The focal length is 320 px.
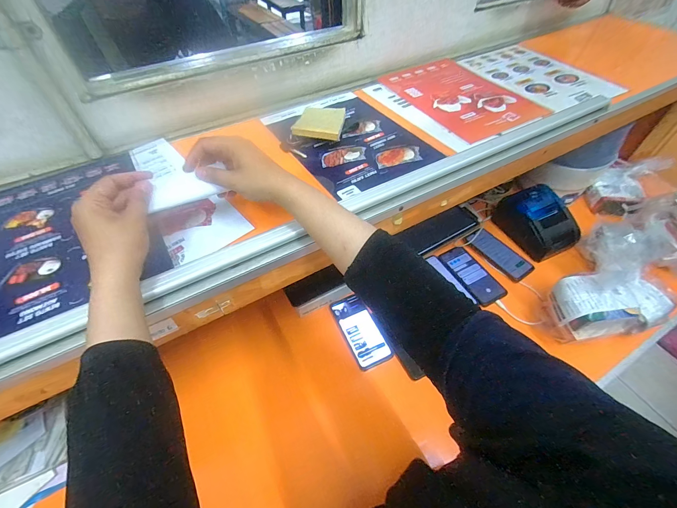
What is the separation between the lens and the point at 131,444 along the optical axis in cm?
26.9

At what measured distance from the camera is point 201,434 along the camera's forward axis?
0.57 m

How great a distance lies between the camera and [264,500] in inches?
21.01

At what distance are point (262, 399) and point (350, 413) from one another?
0.585 ft

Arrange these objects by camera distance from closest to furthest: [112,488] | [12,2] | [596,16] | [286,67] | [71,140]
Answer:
[112,488]
[12,2]
[71,140]
[286,67]
[596,16]

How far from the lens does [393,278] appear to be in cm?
37.5

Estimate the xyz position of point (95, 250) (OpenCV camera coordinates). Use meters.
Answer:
(-0.238, -0.004, 0.311)

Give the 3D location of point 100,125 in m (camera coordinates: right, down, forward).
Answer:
(-0.389, -0.210, 0.518)

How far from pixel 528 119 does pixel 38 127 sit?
2.710 feet

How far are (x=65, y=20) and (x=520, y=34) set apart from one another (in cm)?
112.1

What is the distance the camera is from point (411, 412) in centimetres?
61.3

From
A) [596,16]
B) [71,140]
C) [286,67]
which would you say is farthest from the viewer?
[596,16]

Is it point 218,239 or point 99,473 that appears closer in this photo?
point 99,473

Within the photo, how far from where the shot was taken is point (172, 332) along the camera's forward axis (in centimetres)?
38.2

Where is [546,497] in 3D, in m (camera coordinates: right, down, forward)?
(0.170, 0.198, 0.259)

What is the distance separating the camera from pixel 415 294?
14.30 inches

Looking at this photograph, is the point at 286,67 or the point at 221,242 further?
the point at 286,67

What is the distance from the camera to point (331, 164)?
0.52 meters

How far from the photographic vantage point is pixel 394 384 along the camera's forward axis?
63.9cm

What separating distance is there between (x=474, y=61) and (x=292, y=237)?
27.40 inches

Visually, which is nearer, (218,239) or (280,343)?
(218,239)

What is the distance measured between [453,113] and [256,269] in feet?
1.60

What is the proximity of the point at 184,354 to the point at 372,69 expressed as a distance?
28.66 inches
